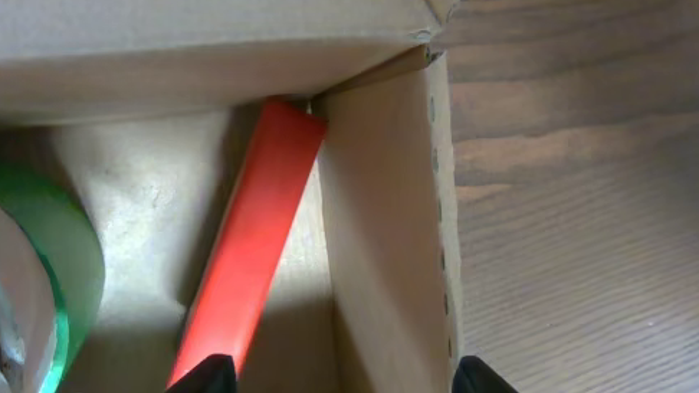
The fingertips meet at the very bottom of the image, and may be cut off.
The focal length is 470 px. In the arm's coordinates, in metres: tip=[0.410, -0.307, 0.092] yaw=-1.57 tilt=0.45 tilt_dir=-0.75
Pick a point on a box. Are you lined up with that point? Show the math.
Box: pixel (118, 51)
Where the gripper would land: (263, 270)
Offset right in the image: about -0.039 m
Offset up in the image: about 0.062 m
Image right, in the arm's axes = (cos(yaw), sin(yaw)) = (cos(-1.57), sin(-1.57)) = (0.001, -1.000)
Image up, in the arm's axes = (-sin(yaw), cos(yaw)) = (1.000, 0.001)
Move = offset right * image right + offset up * image up = -0.039 * (0.001, -1.000) + 0.062 * (1.000, 0.001) = (0.062, 0.039) m
Goal = tip + move = (0.410, -0.307) + (0.062, 0.039) = (0.472, -0.268) m
Distance to move = sqrt(0.062^2 + 0.039^2) = 0.073 m
Lined up (within 0.02 m)? 0.073 >= 0.02, so no
